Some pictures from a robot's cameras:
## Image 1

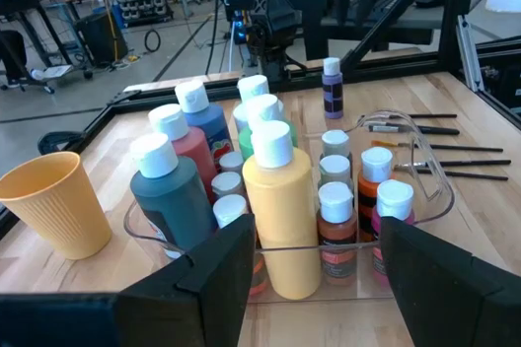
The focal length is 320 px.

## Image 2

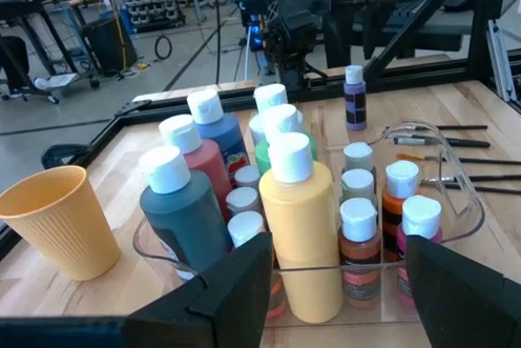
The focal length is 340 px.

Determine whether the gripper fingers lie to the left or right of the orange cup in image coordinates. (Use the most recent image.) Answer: right
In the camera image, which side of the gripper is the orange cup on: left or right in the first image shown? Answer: left
